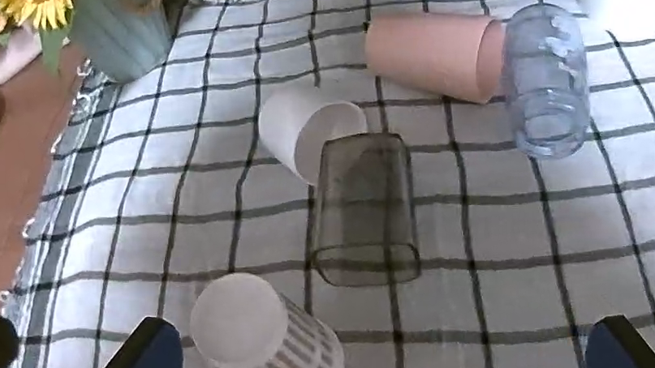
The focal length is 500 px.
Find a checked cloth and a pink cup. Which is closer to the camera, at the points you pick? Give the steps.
Checked cloth: at (498, 311), depth ≈ 31.3 cm
Pink cup: at (433, 54), depth ≈ 38.9 cm
Depths: 31.3 < 38.9
Closer: checked cloth
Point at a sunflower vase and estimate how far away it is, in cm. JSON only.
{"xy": [116, 10], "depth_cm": 44.7}
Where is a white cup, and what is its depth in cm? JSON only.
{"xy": [308, 127], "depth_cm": 34.7}
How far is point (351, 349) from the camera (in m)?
0.313
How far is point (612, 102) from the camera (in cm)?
40.1
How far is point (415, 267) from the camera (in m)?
0.342
